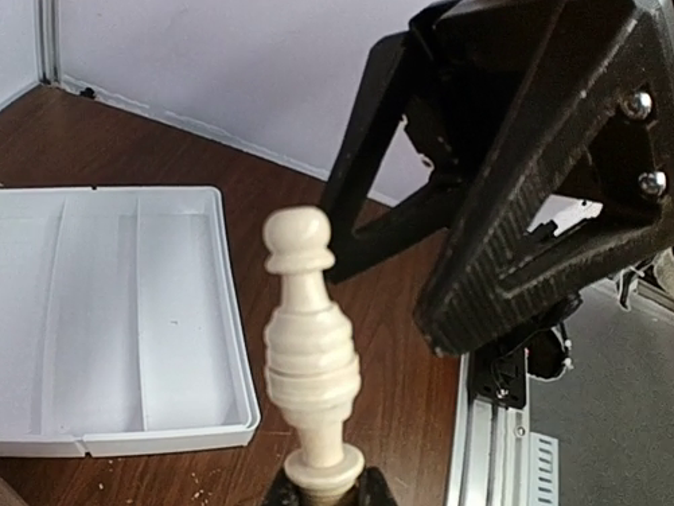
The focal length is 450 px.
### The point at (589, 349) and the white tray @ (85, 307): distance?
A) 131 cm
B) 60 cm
B

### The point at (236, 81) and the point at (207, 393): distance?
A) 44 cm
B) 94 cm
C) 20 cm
A

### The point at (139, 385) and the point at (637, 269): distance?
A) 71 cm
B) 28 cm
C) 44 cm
A

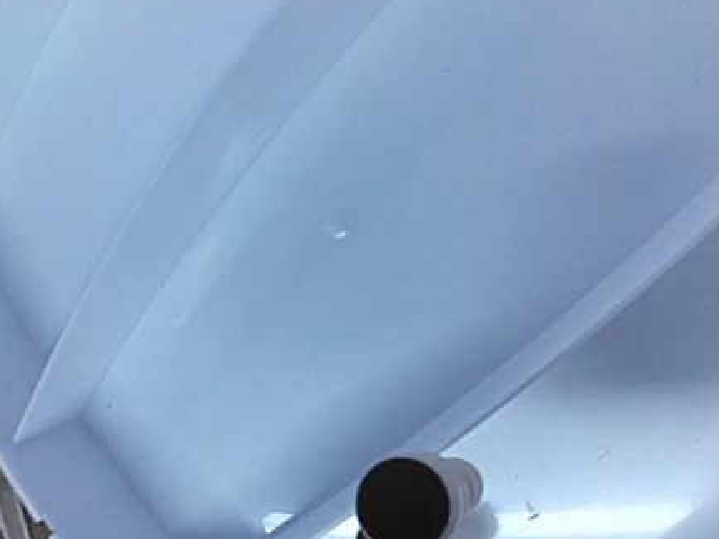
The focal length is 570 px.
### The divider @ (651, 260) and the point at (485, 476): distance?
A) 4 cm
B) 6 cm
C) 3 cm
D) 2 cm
B

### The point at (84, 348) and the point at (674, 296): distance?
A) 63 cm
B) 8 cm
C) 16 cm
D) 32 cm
C

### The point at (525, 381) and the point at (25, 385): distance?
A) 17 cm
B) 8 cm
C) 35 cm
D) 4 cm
A

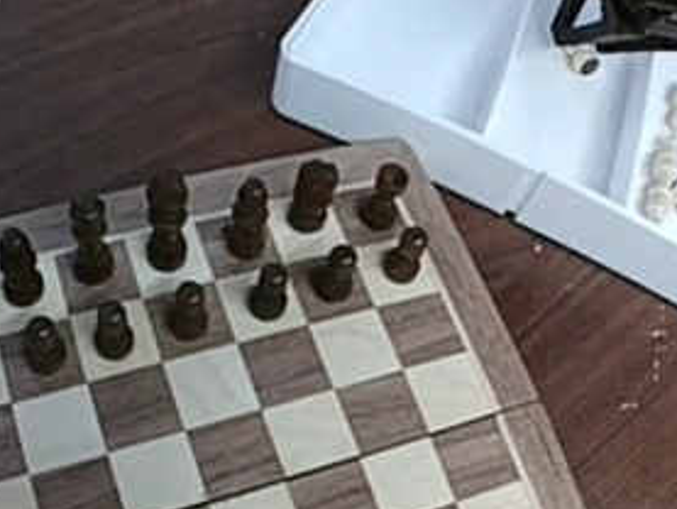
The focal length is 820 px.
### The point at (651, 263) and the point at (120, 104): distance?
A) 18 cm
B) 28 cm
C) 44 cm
B

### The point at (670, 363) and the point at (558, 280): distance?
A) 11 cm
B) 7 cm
B

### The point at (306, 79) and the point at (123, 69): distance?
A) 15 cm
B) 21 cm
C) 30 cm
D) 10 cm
D

